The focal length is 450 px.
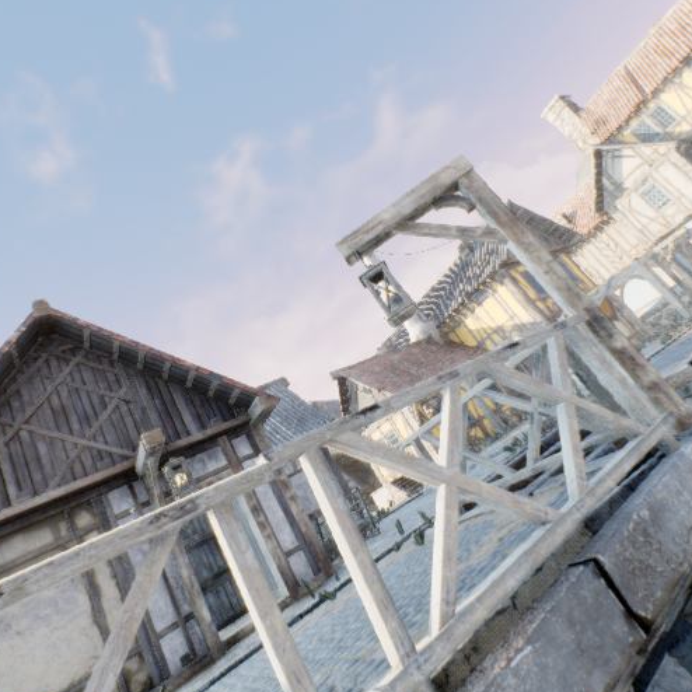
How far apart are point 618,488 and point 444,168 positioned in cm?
306

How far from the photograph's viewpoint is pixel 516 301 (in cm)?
2012

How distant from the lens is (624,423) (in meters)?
3.20

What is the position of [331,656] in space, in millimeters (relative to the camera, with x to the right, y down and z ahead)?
(-121, 2254, 3352)

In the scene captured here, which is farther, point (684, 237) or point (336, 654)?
point (684, 237)

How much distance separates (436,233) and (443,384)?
2.18 meters

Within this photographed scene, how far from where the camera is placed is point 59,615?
5.95 metres

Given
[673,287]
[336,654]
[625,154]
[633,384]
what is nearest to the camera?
[336,654]

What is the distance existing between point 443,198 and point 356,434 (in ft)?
9.93

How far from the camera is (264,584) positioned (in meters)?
1.72

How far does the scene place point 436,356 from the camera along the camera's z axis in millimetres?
21704

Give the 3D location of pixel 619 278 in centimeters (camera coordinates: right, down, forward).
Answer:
(1133, -286, 1942)

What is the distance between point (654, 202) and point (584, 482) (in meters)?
27.4

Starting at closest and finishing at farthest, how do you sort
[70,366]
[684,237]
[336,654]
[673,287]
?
[336,654] < [70,366] < [684,237] < [673,287]

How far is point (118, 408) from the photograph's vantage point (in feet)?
24.3

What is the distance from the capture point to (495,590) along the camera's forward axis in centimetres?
211

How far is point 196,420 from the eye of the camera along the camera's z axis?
7852 millimetres

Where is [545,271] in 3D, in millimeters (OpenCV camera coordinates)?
(1731, -662, 4030)

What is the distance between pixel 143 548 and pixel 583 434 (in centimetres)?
795

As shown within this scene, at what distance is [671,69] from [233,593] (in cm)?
2901

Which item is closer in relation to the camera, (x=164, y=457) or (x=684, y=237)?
(x=164, y=457)

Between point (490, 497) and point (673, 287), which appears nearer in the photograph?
point (490, 497)

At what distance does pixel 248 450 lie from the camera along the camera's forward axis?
327 inches
